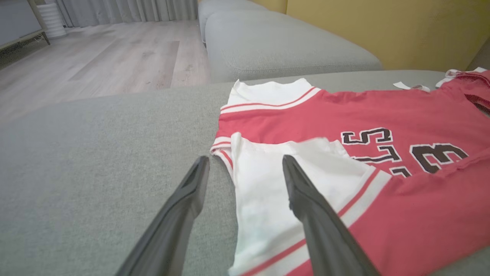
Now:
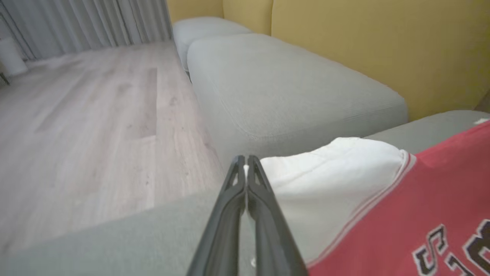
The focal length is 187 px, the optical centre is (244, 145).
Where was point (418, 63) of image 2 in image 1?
[397, 30]
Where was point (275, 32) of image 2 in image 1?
[289, 11]
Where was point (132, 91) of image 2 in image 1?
[154, 57]
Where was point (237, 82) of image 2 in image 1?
[237, 37]
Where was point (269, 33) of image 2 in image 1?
[284, 12]
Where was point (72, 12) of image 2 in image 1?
out of view
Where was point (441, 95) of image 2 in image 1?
[414, 60]
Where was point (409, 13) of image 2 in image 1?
out of view
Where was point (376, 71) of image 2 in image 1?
[364, 41]
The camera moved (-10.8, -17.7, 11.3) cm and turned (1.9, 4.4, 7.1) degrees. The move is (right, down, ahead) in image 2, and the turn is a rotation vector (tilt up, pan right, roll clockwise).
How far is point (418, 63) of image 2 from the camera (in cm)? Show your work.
Match in image 1: (397, 30)
Lens distortion: too large to triangulate
Depth by eye ≈ 53.4 cm
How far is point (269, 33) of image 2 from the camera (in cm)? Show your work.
Match in image 1: (284, 12)
Lens distortion: small
Without the rotation = (284, 12) rotated by (-1.9, -4.4, -7.1) degrees = (253, 19)
Parallax in x = 253 - 269 = -16 px
Pixels from centre = 253 - 244 = 9 px
Depth = (focal length × move right - pixels from centre × move ahead) / parallax = (187 × (-10.8) - 9 × 11.3) / (-16) = (-2019.6 - 101.7) / (-16) = -2121.3 / (-16) = 132.6 cm
